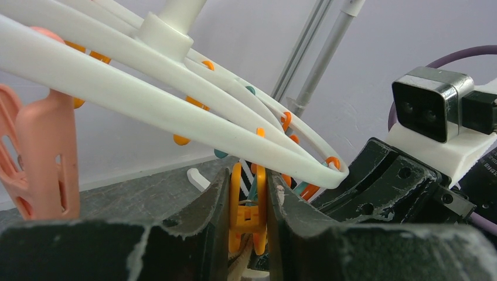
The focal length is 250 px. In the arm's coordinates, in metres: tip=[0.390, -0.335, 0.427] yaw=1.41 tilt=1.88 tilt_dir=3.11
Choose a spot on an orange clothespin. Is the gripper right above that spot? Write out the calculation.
Orange clothespin: at (247, 216)
Where the gripper would land: (249, 172)
Error right in the picture ≈ 0.000 m
Error up in the picture ≈ -0.029 m
Picture right, in the arm's axes = (cos(yaw), sin(yaw)) = (cos(1.41), sin(1.41)) = (0.160, 0.987)
Picture up, in the arm's axes = (-sin(yaw), cos(yaw)) = (-0.987, 0.160)
Move = error right × picture right + error up × picture up = 0.000 × (0.160, 0.987) + (-0.029) × (-0.987, 0.160) = (0.029, -0.005) m
Target = tip + move = (0.390, -0.335) + (0.029, -0.005) = (0.419, -0.340) m
Distance to move = √(0.029² + (-0.005)²) = 0.029 m
Lined up (within 0.02 m)? 0.029 ≥ 0.02, so no
